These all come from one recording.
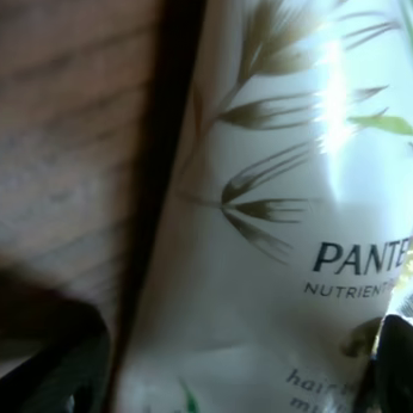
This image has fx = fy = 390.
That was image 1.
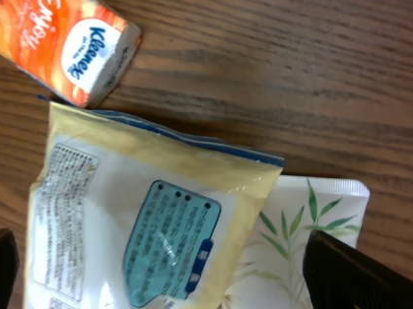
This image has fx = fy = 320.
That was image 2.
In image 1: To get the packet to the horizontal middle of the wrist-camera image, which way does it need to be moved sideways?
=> left
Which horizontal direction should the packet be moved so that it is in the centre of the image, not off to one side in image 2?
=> right
